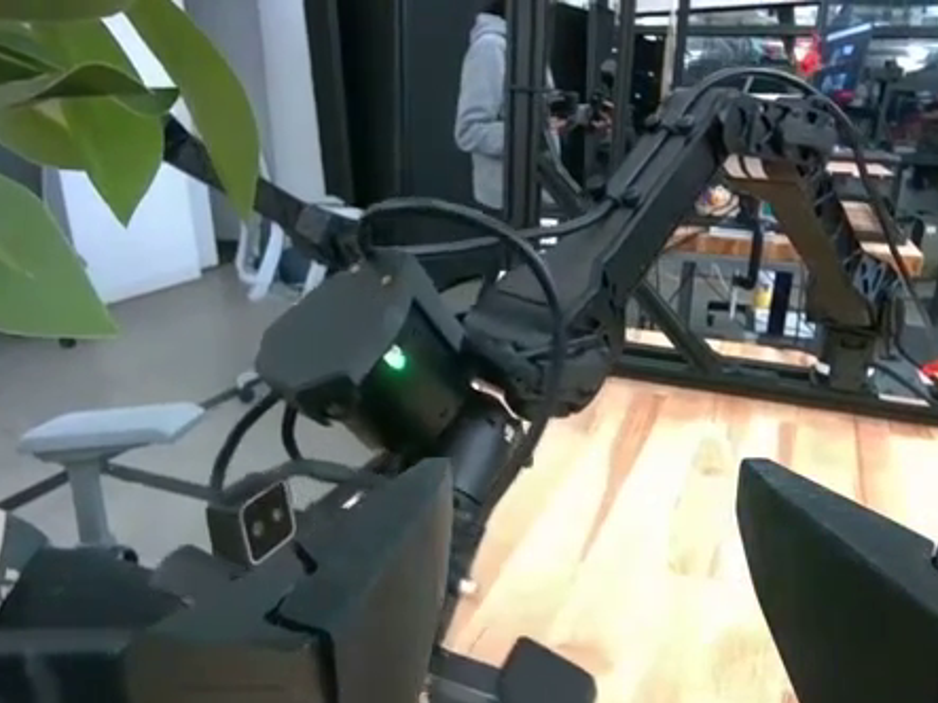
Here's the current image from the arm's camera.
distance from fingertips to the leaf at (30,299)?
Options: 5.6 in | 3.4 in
3.4 in
